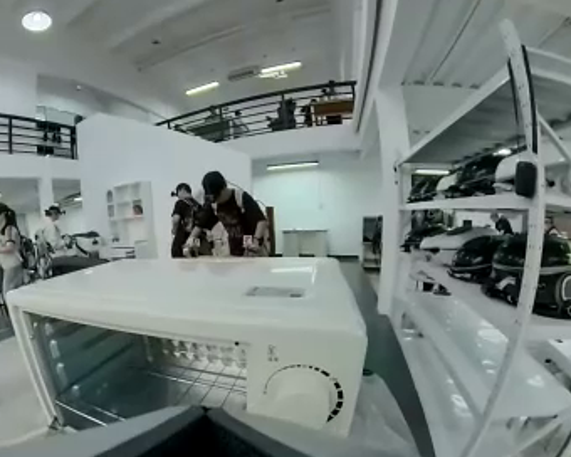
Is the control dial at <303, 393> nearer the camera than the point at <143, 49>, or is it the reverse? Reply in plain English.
In the depth comparison of the control dial at <303, 393> and the point at <143, 49>, the closer one is the control dial at <303, 393>.
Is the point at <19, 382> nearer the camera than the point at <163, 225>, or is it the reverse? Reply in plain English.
In the depth comparison of the point at <19, 382> and the point at <163, 225>, the closer one is the point at <19, 382>.
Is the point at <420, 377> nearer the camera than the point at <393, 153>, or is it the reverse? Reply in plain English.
In the depth comparison of the point at <420, 377> and the point at <393, 153>, the closer one is the point at <420, 377>.
